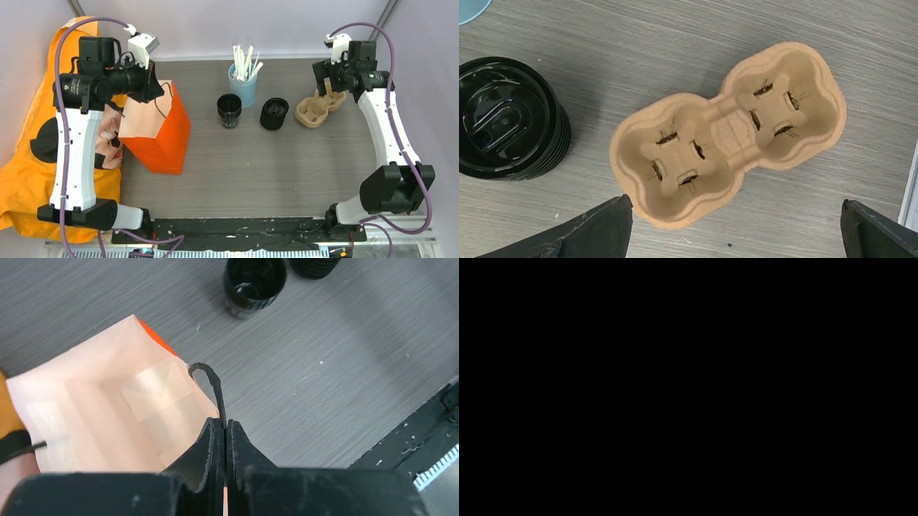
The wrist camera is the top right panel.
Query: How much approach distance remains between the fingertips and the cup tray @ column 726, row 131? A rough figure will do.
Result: 14 centimetres
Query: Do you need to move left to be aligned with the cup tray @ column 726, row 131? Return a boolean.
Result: true
